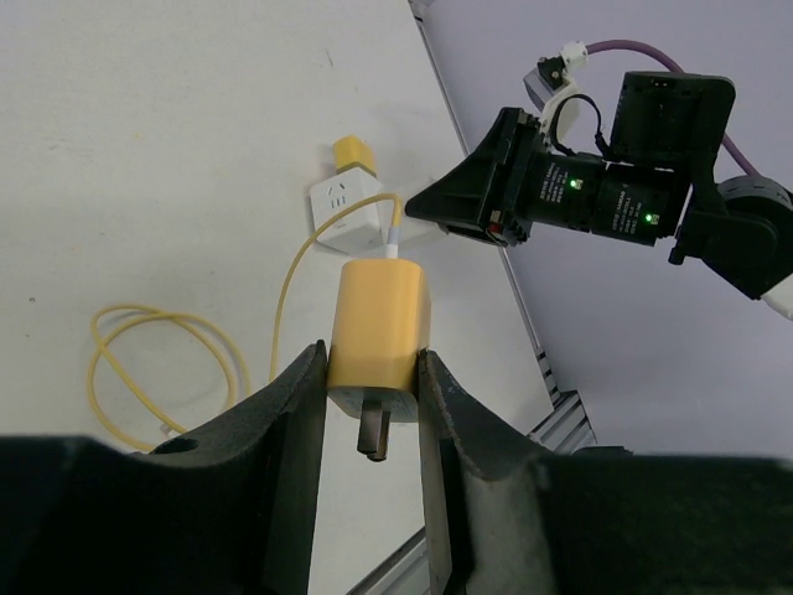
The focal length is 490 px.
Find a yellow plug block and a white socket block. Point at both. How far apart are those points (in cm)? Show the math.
Yellow plug block: at (351, 151), depth: about 49.3 cm
White socket block: at (356, 234), depth: about 47.8 cm
Difference across the image: about 8.7 cm
Depth difference = 49.3 - 47.8 = 1.5 cm
Distance = sqrt(difference across the image^2 + depth difference^2) = sqrt(8.7^2 + 1.5^2) = 8.8 cm
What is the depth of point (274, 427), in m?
0.08
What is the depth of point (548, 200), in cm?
38.4
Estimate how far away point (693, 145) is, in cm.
32.5
